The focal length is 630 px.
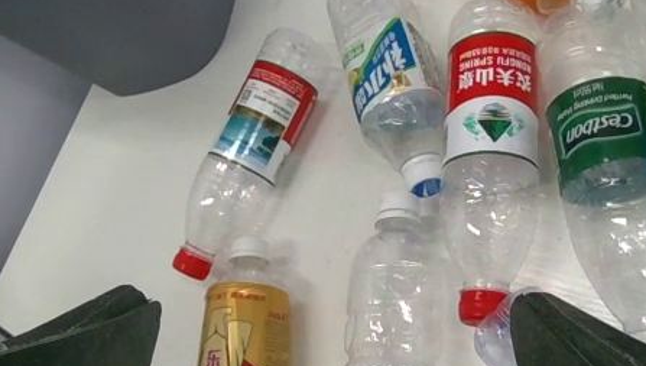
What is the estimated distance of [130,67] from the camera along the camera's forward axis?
2.234 feet

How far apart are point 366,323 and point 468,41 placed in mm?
201

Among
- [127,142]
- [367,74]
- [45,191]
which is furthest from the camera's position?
[45,191]

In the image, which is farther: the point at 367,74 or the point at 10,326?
the point at 10,326

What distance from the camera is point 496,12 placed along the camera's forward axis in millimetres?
430

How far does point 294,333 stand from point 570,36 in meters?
0.294

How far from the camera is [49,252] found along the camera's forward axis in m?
0.720

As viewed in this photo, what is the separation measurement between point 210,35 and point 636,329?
0.511 m

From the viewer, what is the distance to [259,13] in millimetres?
671

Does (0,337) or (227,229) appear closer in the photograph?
(227,229)

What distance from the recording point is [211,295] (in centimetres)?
46.5

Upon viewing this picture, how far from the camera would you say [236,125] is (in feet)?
1.724

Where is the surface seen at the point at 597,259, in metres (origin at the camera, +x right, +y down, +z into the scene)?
(0.154, 0.043, 0.342)

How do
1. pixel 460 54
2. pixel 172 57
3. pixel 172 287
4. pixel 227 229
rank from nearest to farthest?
pixel 460 54 → pixel 227 229 → pixel 172 287 → pixel 172 57

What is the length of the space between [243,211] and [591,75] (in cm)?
29.4

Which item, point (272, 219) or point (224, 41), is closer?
point (272, 219)

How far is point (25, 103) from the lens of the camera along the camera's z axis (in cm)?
79.4

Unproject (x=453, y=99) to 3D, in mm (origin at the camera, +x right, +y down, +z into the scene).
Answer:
(87, -56, 420)

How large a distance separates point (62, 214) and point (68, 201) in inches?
0.65

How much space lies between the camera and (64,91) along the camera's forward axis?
82.3cm

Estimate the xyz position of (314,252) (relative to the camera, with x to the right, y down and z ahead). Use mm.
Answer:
(-7, 57, 510)

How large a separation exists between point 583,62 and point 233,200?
0.289 metres

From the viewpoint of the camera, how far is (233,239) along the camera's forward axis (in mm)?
540
